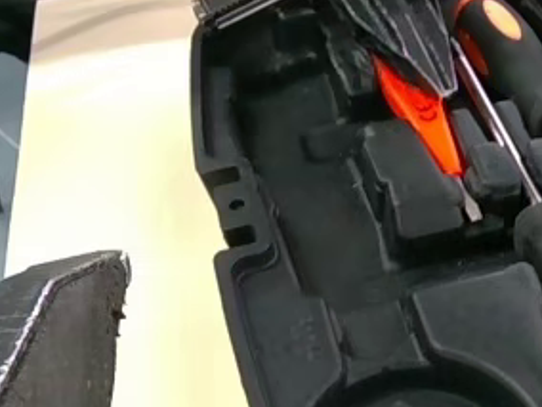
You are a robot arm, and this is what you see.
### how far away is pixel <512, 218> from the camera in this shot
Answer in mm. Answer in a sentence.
Relative to the camera, pixel <512, 218> sits at a depth of 224 millimeters.

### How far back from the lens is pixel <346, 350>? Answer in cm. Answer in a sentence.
Pixel <346, 350> is at a depth of 19.3 centimeters.

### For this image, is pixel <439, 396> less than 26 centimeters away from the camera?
yes

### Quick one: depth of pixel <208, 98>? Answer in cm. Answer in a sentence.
The range from the camera to pixel <208, 98> is 26.5 centimeters.

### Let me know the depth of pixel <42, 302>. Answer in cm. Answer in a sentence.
Pixel <42, 302> is at a depth of 7.5 centimeters.

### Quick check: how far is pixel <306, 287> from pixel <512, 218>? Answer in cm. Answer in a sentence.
Measured in 3D, the distance from pixel <306, 287> to pixel <512, 218> is 6.6 centimeters.

